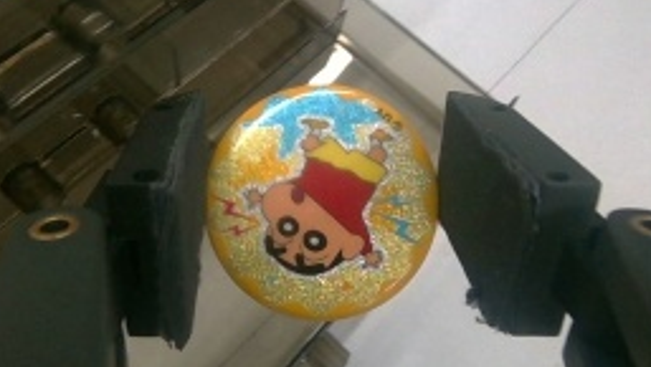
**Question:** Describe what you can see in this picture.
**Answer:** A gripper with two dark, padded jaws has a round, glittery badge between them. The badge shows an upside-down cartoon child in a red top and yellow shorts. Behind it are a brownish see-through structure on the left and a pale, tiled-looking surface on the right.

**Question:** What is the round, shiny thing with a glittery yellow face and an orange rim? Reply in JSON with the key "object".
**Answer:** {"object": "round cartoon badge"}

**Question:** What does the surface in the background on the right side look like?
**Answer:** It is a pale grey or white surface with thin lines, like tiles.

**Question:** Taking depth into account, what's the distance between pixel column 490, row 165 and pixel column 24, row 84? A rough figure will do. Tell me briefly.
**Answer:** Around 8 cm.

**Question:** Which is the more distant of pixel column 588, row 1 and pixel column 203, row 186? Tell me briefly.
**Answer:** My answer is pixel column 588, row 1.

